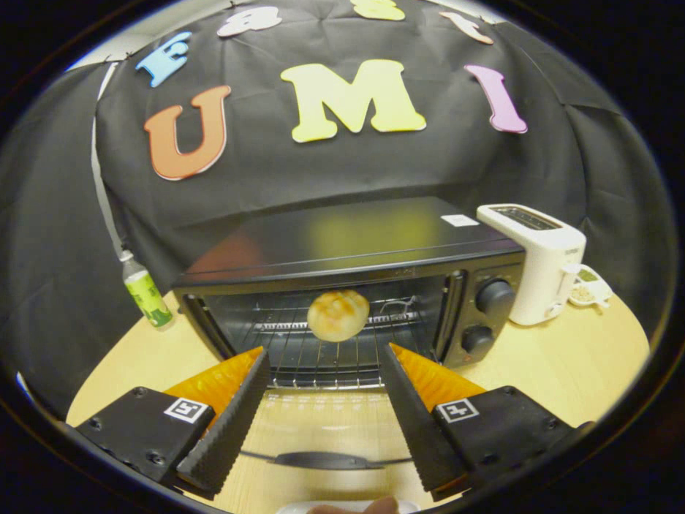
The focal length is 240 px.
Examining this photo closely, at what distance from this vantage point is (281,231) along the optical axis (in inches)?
10.89

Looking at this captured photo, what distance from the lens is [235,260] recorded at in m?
0.206

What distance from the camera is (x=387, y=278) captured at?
162mm

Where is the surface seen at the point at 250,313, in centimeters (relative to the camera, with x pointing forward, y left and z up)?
(30.9, 13.0, -9.2)

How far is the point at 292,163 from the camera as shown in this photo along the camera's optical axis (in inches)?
20.70

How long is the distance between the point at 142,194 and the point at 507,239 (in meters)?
0.845

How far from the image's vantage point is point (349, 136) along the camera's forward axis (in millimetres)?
509

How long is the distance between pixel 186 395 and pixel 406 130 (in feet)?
2.175

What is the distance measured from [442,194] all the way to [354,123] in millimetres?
306

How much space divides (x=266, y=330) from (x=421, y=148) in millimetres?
577

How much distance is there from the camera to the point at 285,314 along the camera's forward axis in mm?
342

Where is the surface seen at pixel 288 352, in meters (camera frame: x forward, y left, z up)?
(0.279, 0.069, -0.144)

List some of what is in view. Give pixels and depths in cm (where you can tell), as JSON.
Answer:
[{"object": "green label", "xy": [146, 292], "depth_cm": 33.5}, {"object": "white plate", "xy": [292, 509]}, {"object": "round golden bun", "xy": [338, 315], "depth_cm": 23.3}, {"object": "white slot toaster", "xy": [537, 262]}, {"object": "wire rack", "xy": [322, 357]}, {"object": "pale wooden table", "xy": [556, 365]}]

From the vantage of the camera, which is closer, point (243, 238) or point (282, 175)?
point (243, 238)

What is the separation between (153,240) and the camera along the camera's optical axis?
567 millimetres

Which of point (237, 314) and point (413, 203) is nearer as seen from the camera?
point (237, 314)

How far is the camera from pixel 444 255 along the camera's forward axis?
6.32 inches
